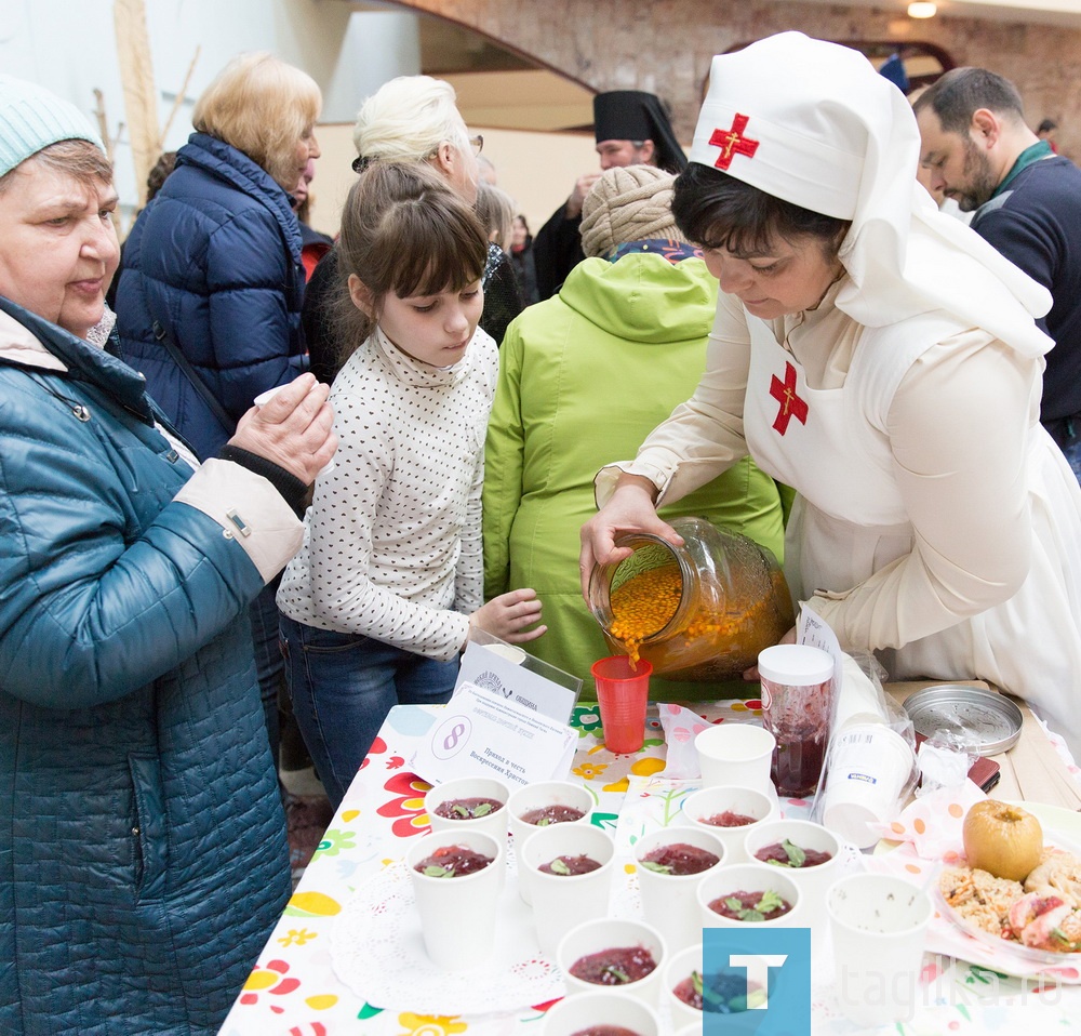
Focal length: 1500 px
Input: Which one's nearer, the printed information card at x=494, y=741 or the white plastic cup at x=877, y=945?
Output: The white plastic cup
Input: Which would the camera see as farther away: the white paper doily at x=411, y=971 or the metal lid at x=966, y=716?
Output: The metal lid
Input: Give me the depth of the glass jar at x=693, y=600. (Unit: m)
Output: 1.39 metres
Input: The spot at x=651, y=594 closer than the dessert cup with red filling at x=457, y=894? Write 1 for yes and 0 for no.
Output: 0
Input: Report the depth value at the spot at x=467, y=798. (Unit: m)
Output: 1.23 metres
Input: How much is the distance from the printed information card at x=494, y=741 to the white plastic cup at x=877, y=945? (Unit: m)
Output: 0.43 metres
